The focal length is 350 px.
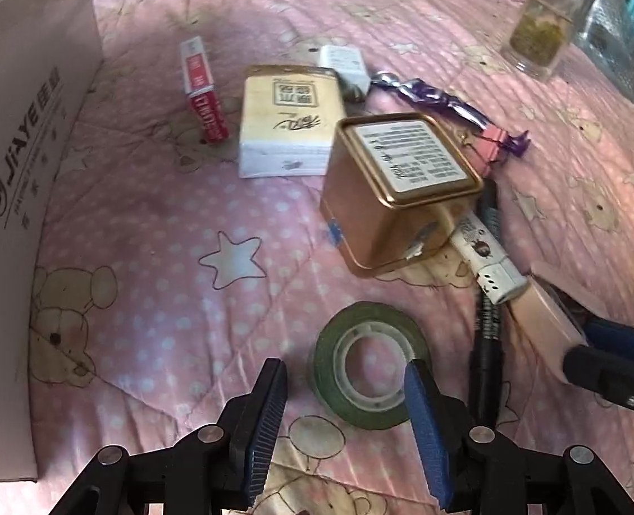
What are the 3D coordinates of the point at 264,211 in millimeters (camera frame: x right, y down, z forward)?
(-24, -21, 159)

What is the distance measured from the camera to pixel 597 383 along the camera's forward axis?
0.10 m

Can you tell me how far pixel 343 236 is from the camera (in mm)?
146

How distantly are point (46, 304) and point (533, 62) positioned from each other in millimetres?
470

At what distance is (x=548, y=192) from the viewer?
7.71 inches

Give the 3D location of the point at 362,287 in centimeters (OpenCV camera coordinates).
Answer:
(1.9, 1.3, 14.6)

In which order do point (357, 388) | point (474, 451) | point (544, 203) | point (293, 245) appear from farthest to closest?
1. point (544, 203)
2. point (293, 245)
3. point (357, 388)
4. point (474, 451)

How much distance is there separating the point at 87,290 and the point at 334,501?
0.13 meters

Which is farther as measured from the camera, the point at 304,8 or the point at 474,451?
the point at 304,8

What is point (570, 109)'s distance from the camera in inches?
10.89

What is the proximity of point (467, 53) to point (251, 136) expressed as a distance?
0.28 m

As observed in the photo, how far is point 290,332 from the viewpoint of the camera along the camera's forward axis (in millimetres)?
132

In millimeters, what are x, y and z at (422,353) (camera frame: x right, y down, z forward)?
(41, 38, 128)

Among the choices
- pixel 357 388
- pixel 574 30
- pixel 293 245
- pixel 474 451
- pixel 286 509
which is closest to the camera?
pixel 474 451

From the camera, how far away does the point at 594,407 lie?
125 mm

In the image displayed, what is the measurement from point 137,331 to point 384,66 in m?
0.25

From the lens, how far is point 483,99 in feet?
0.79

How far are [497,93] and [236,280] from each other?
271 mm

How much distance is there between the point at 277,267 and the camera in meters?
0.14

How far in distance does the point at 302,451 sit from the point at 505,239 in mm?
147

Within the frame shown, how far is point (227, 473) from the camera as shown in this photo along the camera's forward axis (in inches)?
2.61

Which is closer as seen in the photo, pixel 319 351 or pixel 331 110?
pixel 319 351

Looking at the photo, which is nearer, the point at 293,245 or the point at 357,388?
the point at 357,388
